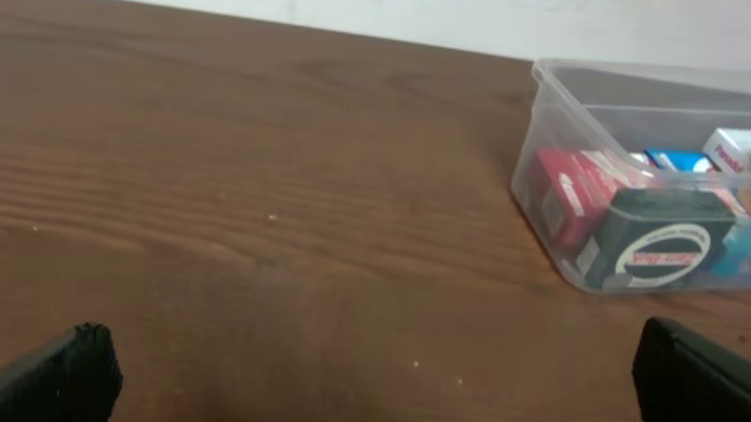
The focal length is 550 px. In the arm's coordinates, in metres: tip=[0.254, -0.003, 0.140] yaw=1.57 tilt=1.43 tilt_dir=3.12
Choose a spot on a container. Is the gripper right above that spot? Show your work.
Container: pixel (647, 228)
Going straight down, the gripper lands: below the picture
Gap right in the picture ~ 0.171 m
Gap up in the picture ~ 0.163 m
Picture right, in the arm's axes = (cos(yaw), sin(yaw)) = (cos(1.57), sin(1.57)) = (0.001, 1.000)
Picture up, in the arm's axes = (-sin(yaw), cos(yaw)) = (-1.000, 0.001)
Move = gap right * picture right + gap up * picture up = 0.171 * (0.001, 1.000) + 0.163 * (-1.000, 0.001) = (-0.163, 0.171) m
Goal = tip + move = (0.254, -0.003) + (-0.163, 0.171) = (0.091, 0.168) m
Length of the move = sqrt((-0.163)**2 + 0.171**2) = 0.236 m
Lined up (within 0.02 m)? 0.236 >= 0.02, so no
